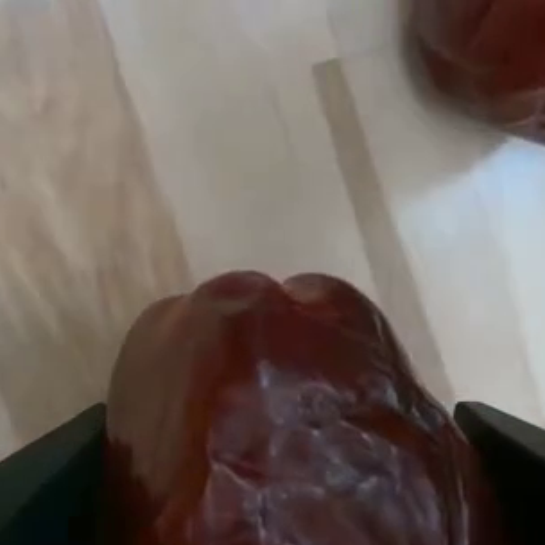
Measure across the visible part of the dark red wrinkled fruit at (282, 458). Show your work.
Real span ≈ 5.4 cm
Edges: (104, 458), (475, 458)
Apparent span = 475 - 104 = 371 px
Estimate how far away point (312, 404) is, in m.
0.077
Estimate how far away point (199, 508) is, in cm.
7.0
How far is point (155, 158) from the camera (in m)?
0.127
